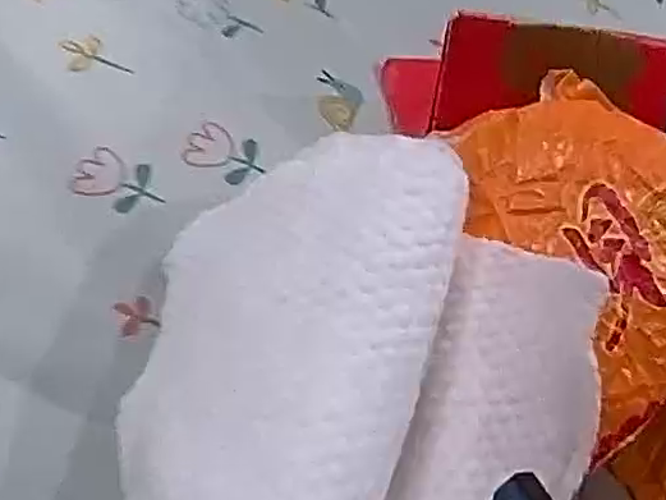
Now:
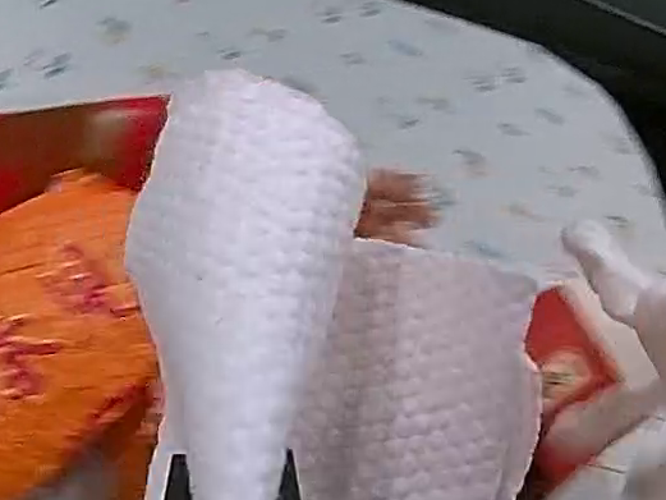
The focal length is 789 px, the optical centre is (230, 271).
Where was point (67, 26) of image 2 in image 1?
out of view
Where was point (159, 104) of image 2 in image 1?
out of view
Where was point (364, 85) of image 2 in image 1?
out of view
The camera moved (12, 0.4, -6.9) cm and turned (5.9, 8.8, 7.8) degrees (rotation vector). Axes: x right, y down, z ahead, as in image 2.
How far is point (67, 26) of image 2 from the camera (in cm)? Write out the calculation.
Same point in image 1: out of view, so can't triangulate
Depth ≈ 37.6 cm
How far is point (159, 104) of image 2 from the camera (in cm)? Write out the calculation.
Same point in image 1: out of view, so can't triangulate
Depth ≈ 30.3 cm
